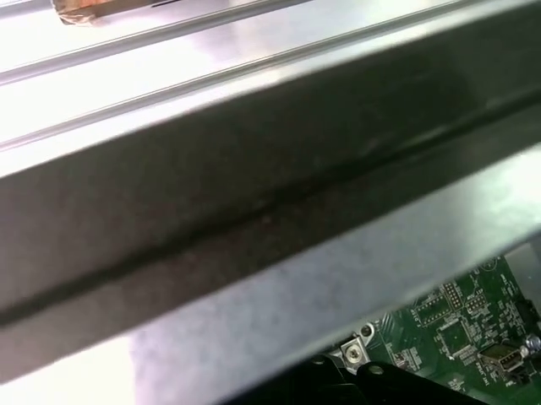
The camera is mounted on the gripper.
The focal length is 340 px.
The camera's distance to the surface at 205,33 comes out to 210 mm.
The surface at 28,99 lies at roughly 186 mm from the camera.
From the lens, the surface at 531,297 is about 208 mm away.
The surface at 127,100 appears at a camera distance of 194 mm.
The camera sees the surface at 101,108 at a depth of 191 mm.
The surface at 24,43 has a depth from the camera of 192 mm.
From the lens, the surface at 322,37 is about 220 mm away.
